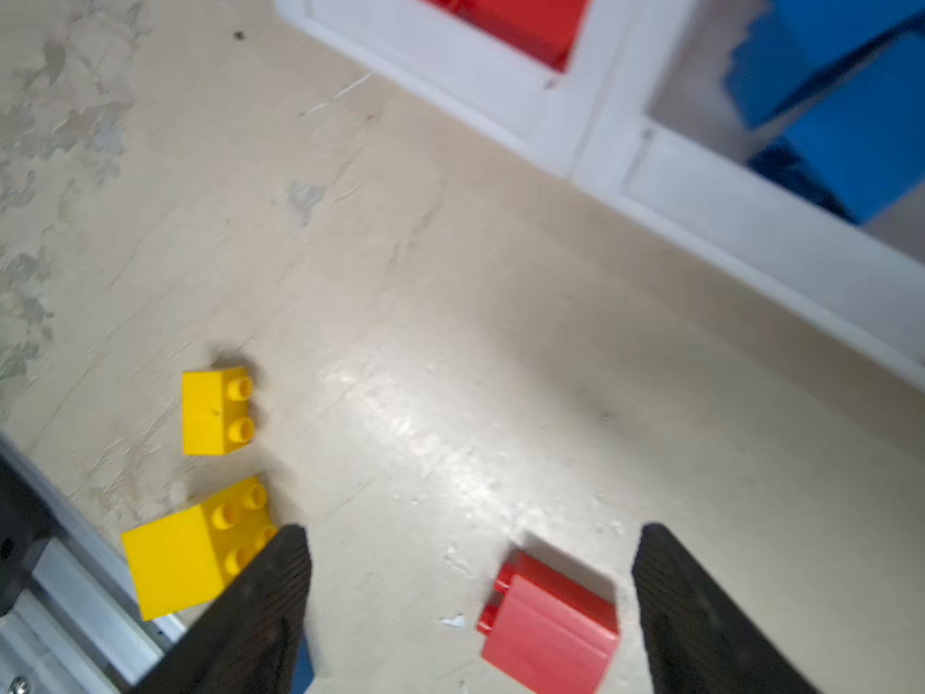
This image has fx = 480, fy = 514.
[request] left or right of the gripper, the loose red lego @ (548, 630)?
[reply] Right
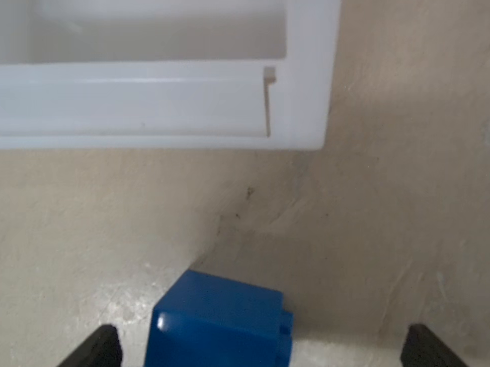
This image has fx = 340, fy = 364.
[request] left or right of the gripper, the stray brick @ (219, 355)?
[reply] Left
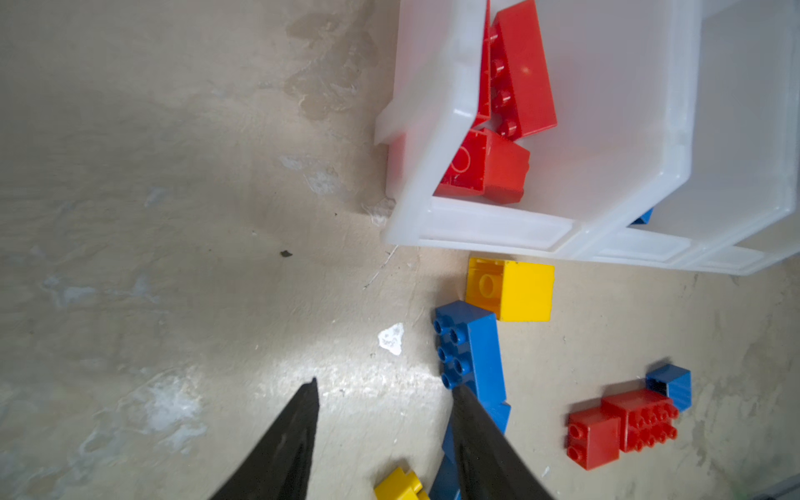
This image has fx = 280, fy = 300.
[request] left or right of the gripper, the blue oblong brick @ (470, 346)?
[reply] Right
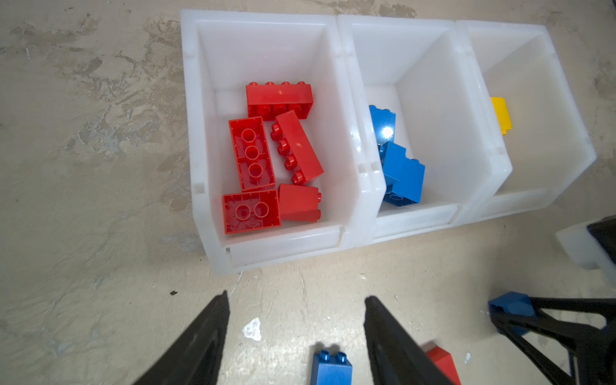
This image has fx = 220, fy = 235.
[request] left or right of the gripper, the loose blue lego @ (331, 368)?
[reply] Right
